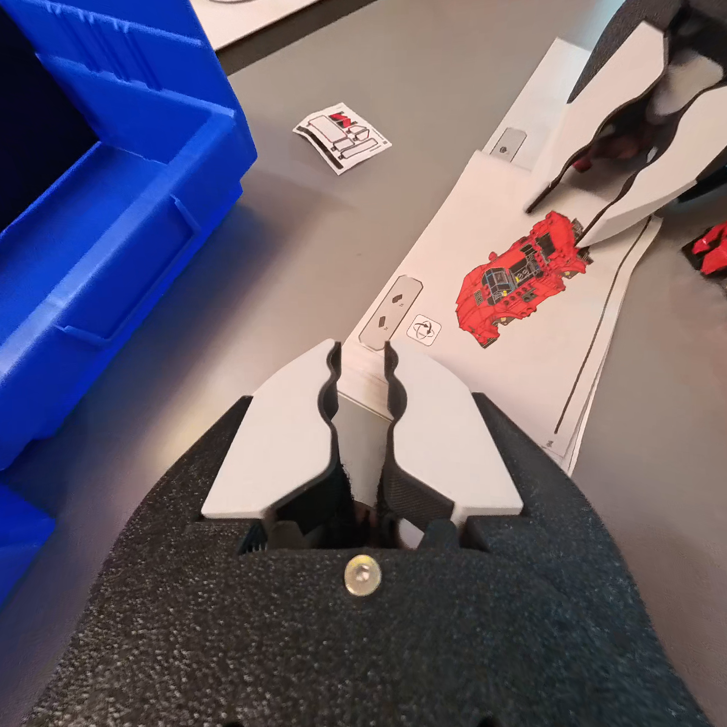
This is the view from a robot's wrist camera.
From the camera, how far is point <240, 501>?
(A) 0.07 meters (B) 0.02 meters (C) 0.01 meters (D) 0.04 meters

(A)

Estimate depth: point <389, 109>.
(A) 0.14 meters (B) 0.25 meters

(B)

Quick one: depth of point <696, 127>?
(A) 0.31 meters (B) 0.15 meters

(B)

Okay, point <575, 152> versus point <20, 528>: which one's closer to the camera?
(A) point <20, 528> (B) point <575, 152>

(A)

